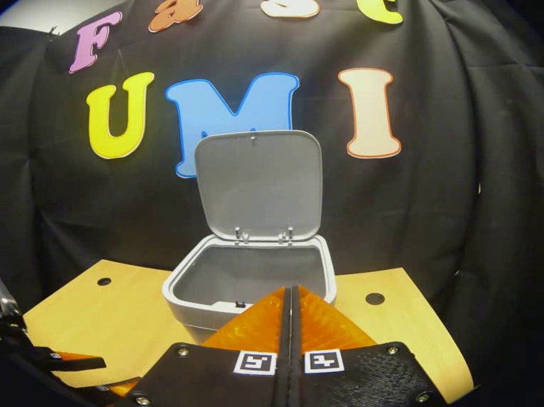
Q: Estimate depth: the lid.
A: 34.2 cm
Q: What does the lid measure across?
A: 19.7 cm
